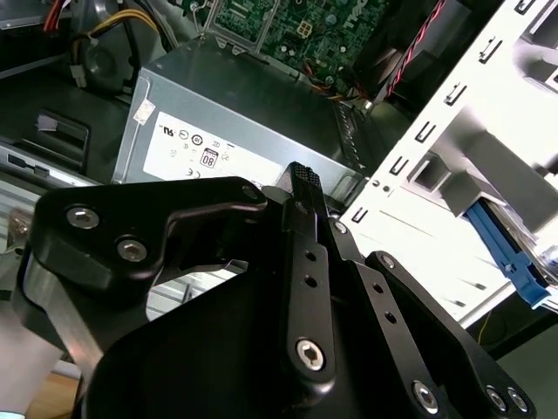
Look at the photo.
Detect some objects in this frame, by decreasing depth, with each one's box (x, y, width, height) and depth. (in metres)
1. green circuit board: [214, 0, 177, 92]; 0.291 m
2. yellow cable: [71, 9, 87, 53]; 0.265 m
3. silver power supply unit: [113, 40, 261, 165]; 0.192 m
4. red black twisted cable: [386, 0, 60, 97]; 0.161 m

